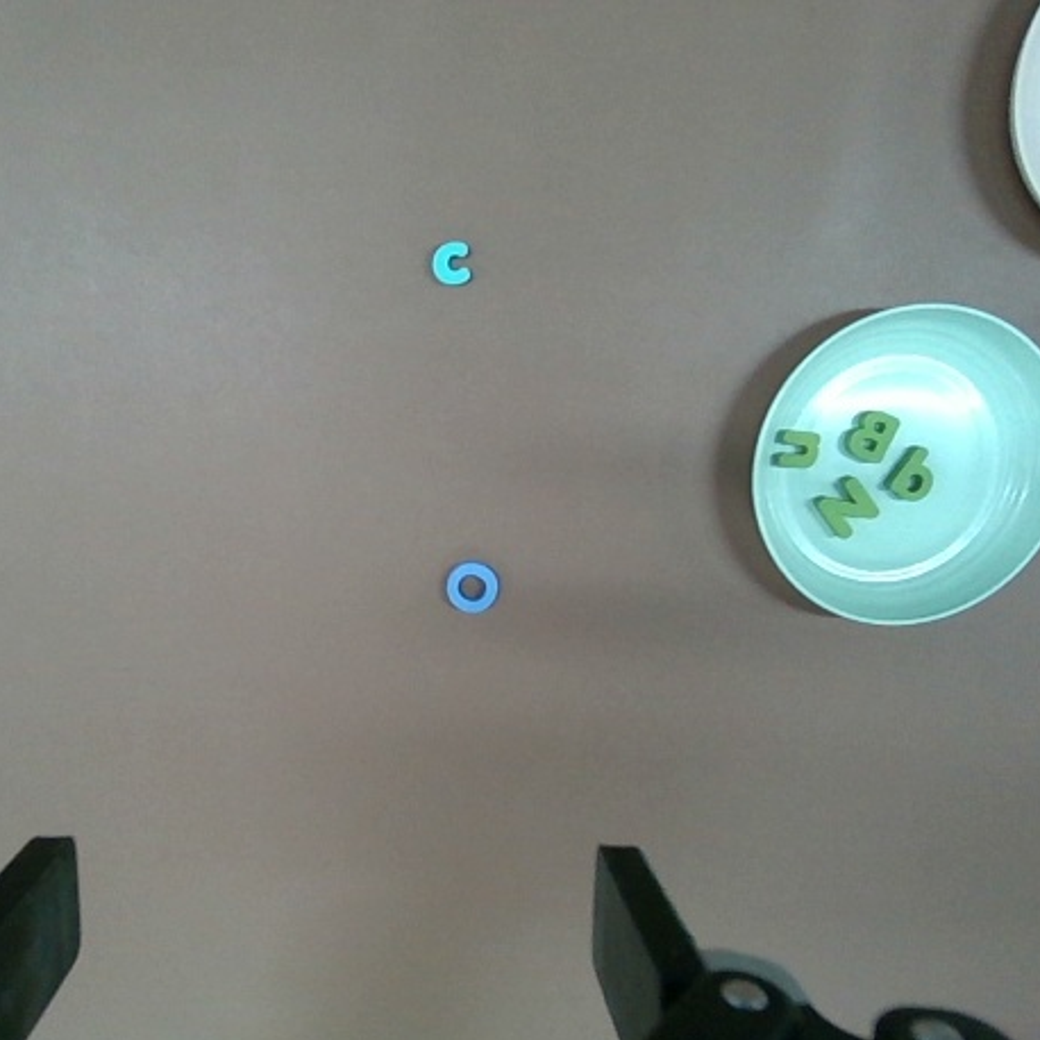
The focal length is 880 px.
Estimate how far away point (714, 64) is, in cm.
51.6
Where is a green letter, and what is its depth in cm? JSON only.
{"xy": [852, 505], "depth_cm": 55.6}
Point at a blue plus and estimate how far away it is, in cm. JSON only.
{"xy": [448, 273], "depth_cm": 53.2}
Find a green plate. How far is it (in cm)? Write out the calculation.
Pixel: (913, 453)
Endpoints: (793, 584), (1032, 344)
Apparent span = √((1032 - 793)² + (584 - 344)²) = 339 px
Actual span ≈ 19.9 cm
Depth = focal length · actual span / apparent span = 880 · 19.9 / 339 = 51.7 cm
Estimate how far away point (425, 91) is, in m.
0.52
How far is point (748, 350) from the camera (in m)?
0.55
